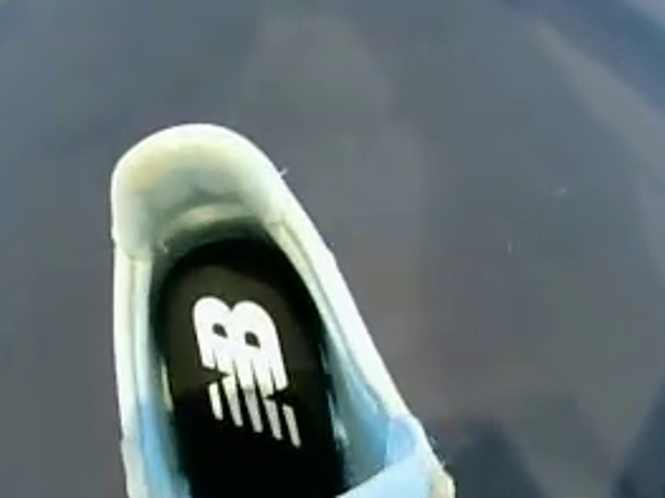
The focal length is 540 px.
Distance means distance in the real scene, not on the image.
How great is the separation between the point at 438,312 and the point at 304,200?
8.4 centimetres

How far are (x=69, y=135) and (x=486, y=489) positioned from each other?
0.941ft

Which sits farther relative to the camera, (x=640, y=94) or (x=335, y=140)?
(x=640, y=94)

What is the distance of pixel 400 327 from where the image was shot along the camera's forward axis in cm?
24.2

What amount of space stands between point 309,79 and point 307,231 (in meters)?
0.167

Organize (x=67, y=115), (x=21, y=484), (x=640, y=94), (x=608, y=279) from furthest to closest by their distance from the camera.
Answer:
1. (x=640, y=94)
2. (x=67, y=115)
3. (x=608, y=279)
4. (x=21, y=484)

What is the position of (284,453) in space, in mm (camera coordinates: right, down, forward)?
(-17, 72, 178)

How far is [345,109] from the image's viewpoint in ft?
0.948

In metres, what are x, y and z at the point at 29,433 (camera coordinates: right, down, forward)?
(-0.144, 0.080, 0.212)

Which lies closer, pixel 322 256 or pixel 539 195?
pixel 322 256

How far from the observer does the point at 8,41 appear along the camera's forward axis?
12.24 inches

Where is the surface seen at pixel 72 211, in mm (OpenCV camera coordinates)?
(-134, -26, 258)

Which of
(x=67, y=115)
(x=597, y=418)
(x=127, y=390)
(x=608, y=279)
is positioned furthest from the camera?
(x=67, y=115)

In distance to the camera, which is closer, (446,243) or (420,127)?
(446,243)

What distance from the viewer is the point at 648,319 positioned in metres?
0.254

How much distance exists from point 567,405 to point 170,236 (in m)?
0.194

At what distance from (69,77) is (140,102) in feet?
0.193

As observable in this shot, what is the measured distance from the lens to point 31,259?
0.809 ft

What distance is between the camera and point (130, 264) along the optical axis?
15.5cm

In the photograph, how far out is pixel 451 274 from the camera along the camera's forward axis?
0.834ft

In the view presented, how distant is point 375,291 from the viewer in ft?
0.814

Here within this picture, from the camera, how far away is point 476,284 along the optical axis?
25.3cm

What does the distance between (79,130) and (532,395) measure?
0.278 metres
